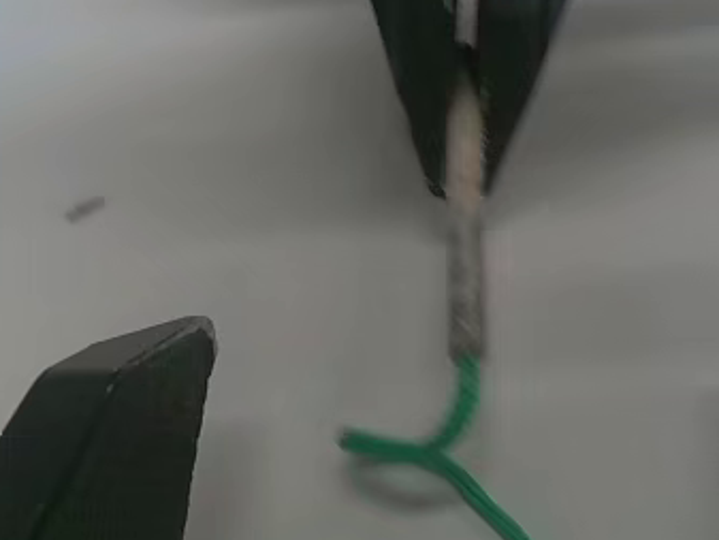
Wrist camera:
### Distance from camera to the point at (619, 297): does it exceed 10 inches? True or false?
False.

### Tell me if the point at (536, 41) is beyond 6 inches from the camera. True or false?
False.

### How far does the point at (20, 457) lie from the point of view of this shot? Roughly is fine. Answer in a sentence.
The distance from the camera to the point at (20, 457) is 3 inches.

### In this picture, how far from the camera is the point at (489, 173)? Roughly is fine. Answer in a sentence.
The point at (489, 173) is at a depth of 5 inches.

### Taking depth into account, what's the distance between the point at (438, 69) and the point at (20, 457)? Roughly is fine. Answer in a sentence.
The distance from the point at (438, 69) to the point at (20, 457) is 3 inches.

